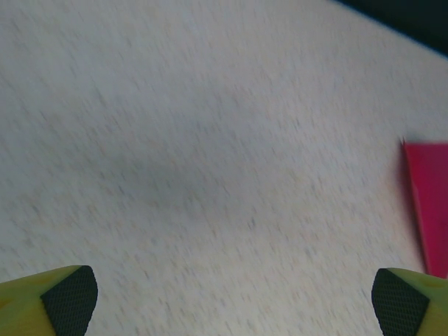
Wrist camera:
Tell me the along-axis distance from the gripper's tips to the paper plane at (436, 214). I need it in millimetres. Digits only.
208
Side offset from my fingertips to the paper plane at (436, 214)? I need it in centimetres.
right: 23.3
